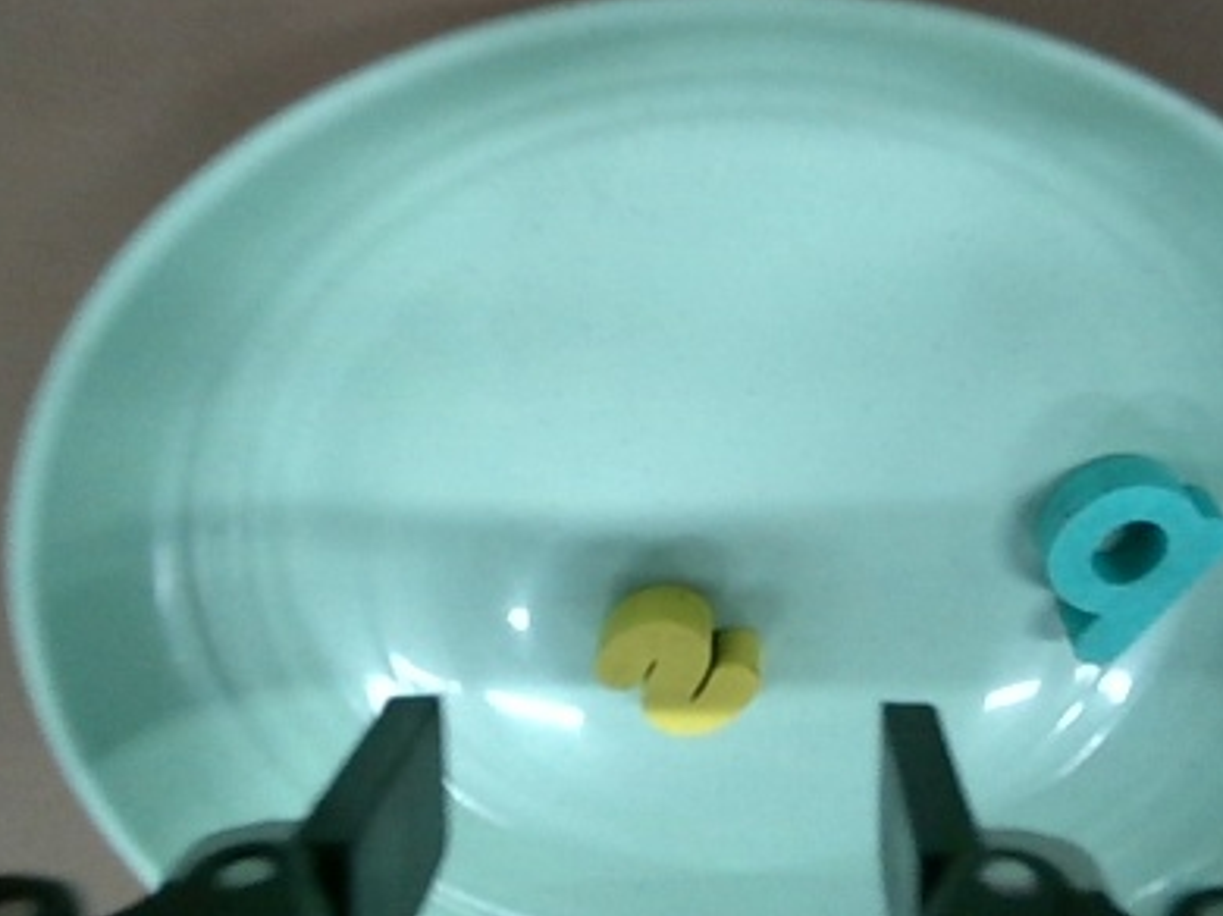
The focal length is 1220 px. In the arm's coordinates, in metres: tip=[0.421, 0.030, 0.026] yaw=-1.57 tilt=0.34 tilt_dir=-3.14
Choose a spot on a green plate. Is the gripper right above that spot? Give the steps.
Green plate: pixel (741, 255)
Where the gripper would land: (675, 640)
Gap right in the image ≈ 0.011 m
Gap up in the image ≈ 0.062 m
Image right, in the arm's axes = (cos(yaw), sin(yaw)) = (cos(-1.57), sin(-1.57)) = (0.001, -1.000)
Image up, in the arm's axes = (-sin(yaw), cos(yaw)) = (1.000, 0.001)
Move = gap right × image right + gap up × image up = 0.011 × (0.001, -1.000) + 0.062 × (1.000, 0.001) = (0.062, -0.011) m
Target = tip + move = (0.421, 0.030) + (0.062, -0.011) = (0.483, 0.019) m
Length of the move = √(0.062² + (-0.011)²) = 0.063 m
Lined up (within 0.02 m)? 0.063 ≥ 0.02, so no
